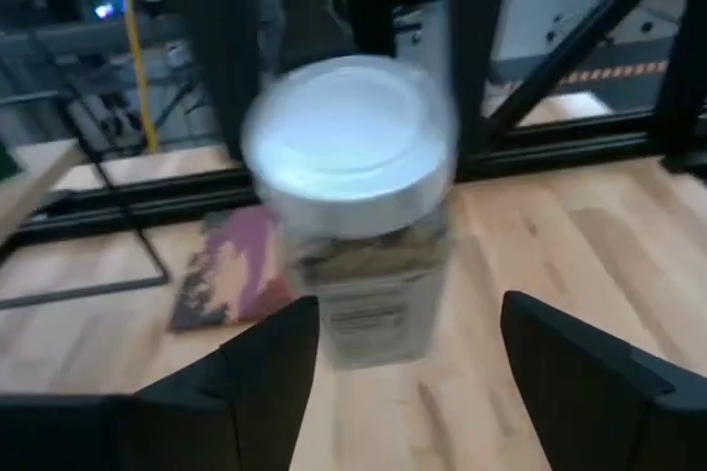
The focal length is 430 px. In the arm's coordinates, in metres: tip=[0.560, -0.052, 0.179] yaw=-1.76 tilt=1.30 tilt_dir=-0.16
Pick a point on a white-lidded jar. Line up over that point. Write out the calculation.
White-lidded jar: at (350, 129)
Going straight down, the gripper lands at: (415, 314)
Offset right in the picture ≈ -0.009 m
Offset up in the picture ≈ 0.002 m
Picture right, in the arm's axes = (cos(yaw), sin(yaw)) = (cos(-1.76), sin(-1.76)) = (-0.188, -0.982)
Picture up, in the arm's axes = (-sin(yaw), cos(yaw)) = (0.982, -0.188)
Move = offset right · picture right + offset up · picture up = -0.009 · (-0.188, -0.982) + 0.002 · (0.982, -0.188) = (0.004, 0.008) m
Target = tip + move = (0.560, -0.052) + (0.004, 0.008) = (0.564, -0.044) m
Distance to move = √(0.004² + 0.008²) = 0.009 m
Lined up to begin with (within 0.02 m)? 0.009 < 0.02, so yes
